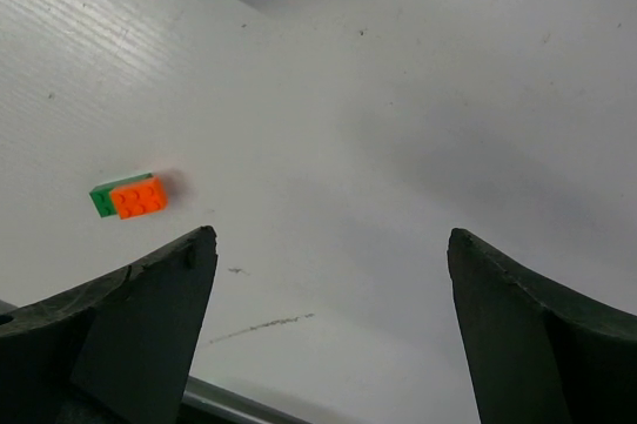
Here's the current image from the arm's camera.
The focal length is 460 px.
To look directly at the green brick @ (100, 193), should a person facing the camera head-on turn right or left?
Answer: right
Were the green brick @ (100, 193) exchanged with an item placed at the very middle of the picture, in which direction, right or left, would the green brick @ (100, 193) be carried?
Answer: right
